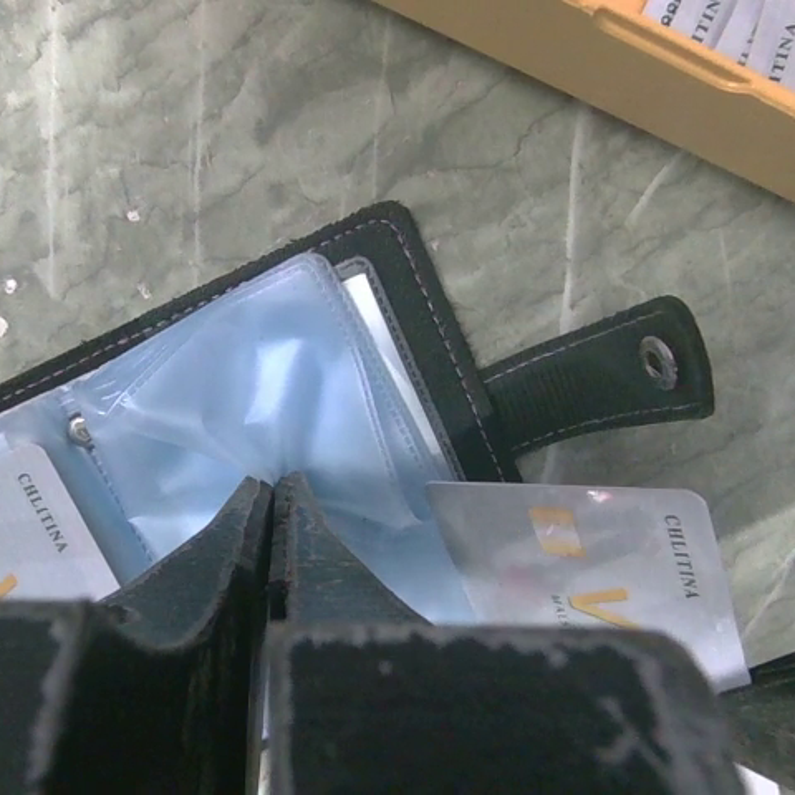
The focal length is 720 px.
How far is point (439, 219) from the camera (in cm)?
14.6
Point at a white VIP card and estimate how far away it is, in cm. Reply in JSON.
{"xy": [573, 555], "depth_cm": 13.0}
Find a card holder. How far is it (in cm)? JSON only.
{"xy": [47, 439], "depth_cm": 15.1}
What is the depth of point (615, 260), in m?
0.149
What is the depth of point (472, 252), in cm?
14.8
